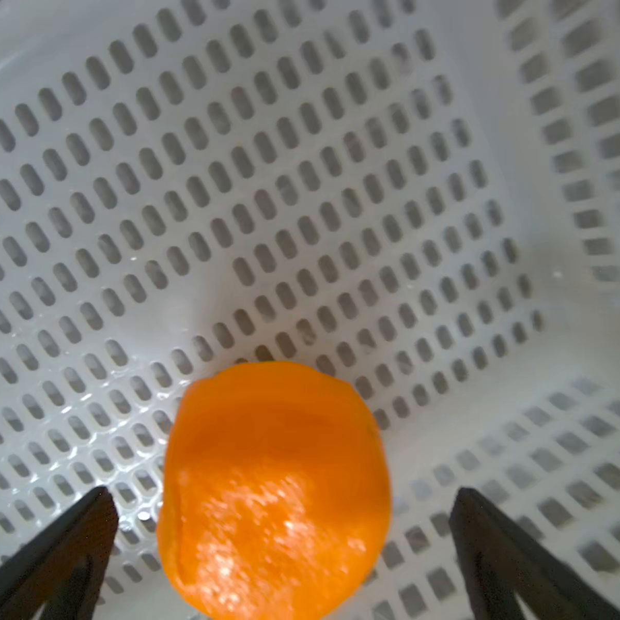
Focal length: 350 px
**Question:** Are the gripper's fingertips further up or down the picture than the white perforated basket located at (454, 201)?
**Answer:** Down

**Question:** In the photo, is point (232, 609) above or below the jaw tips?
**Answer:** Below

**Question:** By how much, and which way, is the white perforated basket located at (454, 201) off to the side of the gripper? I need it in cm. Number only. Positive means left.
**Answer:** -6.5

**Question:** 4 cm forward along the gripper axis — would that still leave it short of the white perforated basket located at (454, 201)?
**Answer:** Yes

